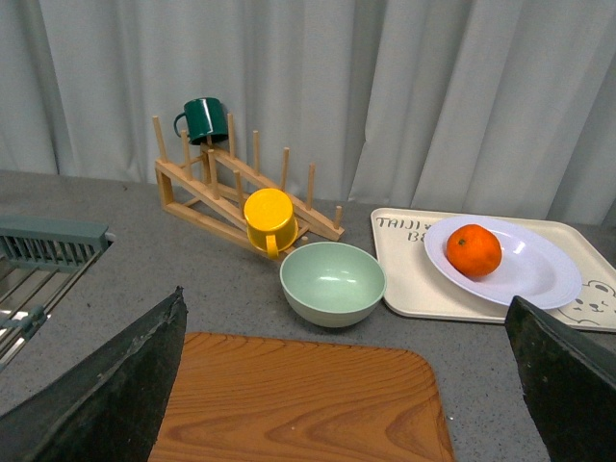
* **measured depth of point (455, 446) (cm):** 36.8
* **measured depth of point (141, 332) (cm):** 8.0
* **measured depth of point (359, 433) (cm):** 36.9
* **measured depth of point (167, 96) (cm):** 71.1
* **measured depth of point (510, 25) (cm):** 57.3
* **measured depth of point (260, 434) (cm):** 36.3
